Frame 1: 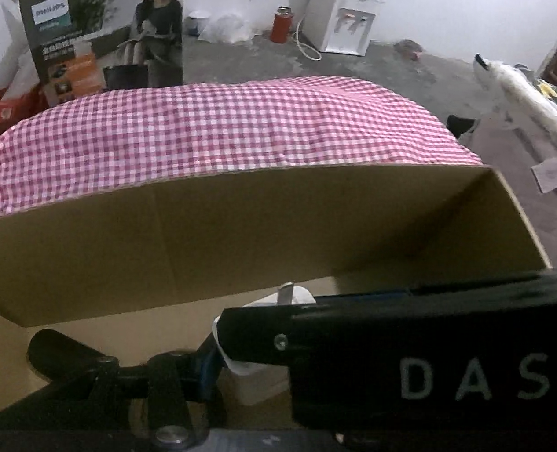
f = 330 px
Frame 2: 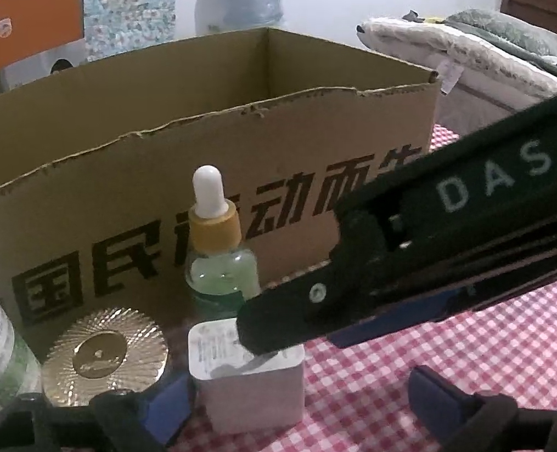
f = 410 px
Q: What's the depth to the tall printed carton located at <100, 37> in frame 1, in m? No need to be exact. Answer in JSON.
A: {"result_m": 0.71}
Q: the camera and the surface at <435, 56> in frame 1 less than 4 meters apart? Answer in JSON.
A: {"result": true}
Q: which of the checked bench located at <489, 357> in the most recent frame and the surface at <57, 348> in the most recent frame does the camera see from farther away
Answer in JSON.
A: {"result": "checked bench located at <489, 357> in the most recent frame"}
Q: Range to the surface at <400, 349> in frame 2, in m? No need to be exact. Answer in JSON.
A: {"result_m": 0.20}
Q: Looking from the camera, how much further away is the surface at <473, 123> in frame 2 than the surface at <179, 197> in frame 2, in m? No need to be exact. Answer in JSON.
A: {"result_m": 0.49}
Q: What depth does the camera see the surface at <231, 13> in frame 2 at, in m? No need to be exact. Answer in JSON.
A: {"result_m": 1.68}
